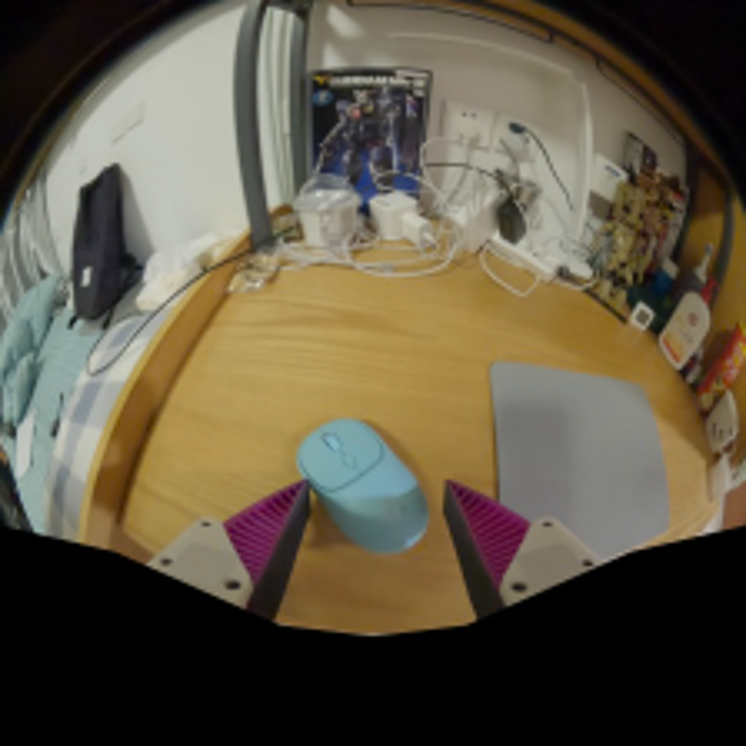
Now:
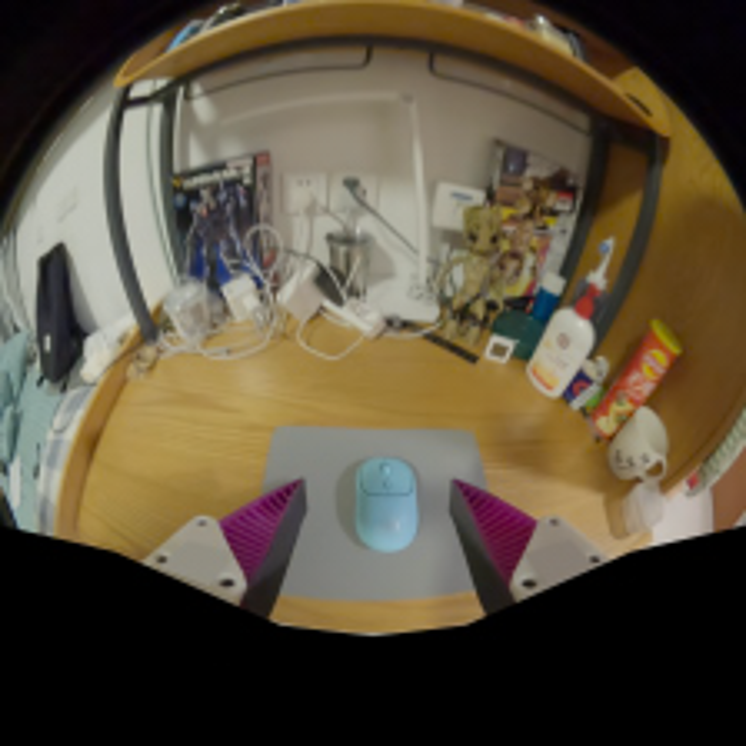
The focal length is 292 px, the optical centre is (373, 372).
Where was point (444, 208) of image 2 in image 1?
[599, 176]
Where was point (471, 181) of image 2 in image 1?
[615, 160]
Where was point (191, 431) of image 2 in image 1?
[364, 359]
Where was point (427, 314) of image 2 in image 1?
[582, 270]
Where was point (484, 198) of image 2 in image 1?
[627, 178]
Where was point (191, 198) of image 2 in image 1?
[339, 97]
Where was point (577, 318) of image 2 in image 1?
[702, 301]
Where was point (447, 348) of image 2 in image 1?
[603, 305]
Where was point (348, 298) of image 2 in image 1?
[520, 236]
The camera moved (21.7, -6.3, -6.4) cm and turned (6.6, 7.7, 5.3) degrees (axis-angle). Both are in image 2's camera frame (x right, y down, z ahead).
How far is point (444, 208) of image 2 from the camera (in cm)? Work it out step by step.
In image 1: (599, 176)
Lens distortion: too large to triangulate
Estimated depth ≈ 47.6 cm
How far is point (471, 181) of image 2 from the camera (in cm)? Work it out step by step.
In image 1: (615, 160)
Lens distortion: too large to triangulate
Estimated depth ≈ 46.4 cm
